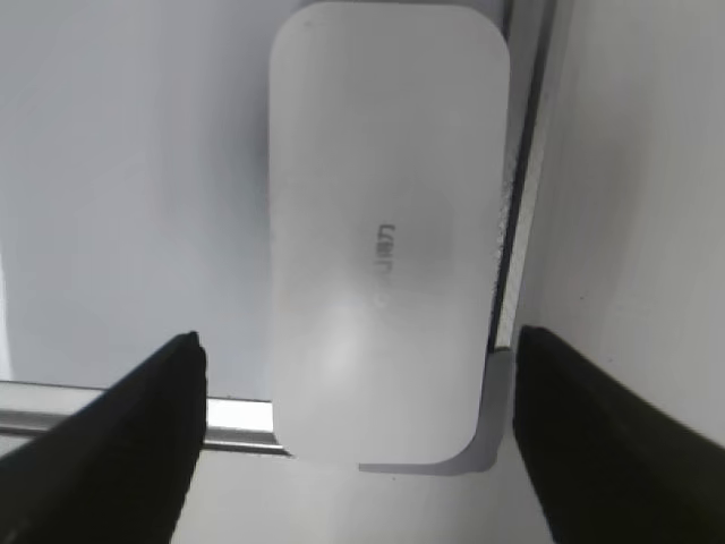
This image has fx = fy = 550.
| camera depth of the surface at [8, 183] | 17 centimetres. |
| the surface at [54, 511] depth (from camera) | 6 centimetres. |
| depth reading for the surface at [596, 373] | 10 centimetres. |
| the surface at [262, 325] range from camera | 18 centimetres. |
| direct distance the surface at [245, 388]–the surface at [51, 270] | 7 centimetres. |
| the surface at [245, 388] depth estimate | 19 centimetres. |
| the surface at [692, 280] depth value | 19 centimetres. |
